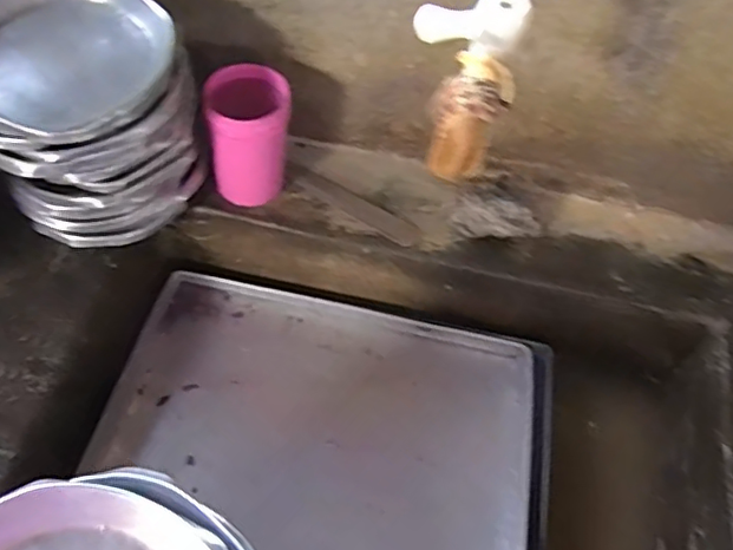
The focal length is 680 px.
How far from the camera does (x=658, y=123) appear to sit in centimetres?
72.1

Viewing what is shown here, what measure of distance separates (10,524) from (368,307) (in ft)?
1.698

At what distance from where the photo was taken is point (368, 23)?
67.3cm

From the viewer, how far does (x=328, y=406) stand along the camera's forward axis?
0.774 m

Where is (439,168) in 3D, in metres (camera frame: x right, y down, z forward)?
(0.046, -0.071, 0.455)

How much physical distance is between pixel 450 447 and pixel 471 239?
227 millimetres

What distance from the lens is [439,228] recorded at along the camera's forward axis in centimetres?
77.8

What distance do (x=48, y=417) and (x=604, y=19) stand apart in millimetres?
637

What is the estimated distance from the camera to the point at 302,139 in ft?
2.679

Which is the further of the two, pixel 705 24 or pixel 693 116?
pixel 693 116

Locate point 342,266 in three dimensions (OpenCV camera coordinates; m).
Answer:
(-0.031, -0.011, 0.795)

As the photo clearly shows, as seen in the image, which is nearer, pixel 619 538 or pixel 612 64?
pixel 612 64

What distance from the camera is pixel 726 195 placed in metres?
0.777

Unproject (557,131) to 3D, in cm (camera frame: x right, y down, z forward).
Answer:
(20.1, -15.5, 75.7)

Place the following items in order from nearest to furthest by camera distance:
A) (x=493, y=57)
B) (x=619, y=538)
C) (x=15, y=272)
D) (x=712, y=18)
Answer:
(x=493, y=57) → (x=712, y=18) → (x=15, y=272) → (x=619, y=538)

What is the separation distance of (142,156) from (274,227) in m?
0.186

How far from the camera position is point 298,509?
27.82 inches

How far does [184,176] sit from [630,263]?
49.2 cm

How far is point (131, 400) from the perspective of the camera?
71.6cm

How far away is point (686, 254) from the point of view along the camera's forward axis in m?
0.779

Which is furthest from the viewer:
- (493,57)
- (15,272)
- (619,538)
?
(619,538)

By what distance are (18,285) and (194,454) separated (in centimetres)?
25.8

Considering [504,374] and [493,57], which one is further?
[504,374]
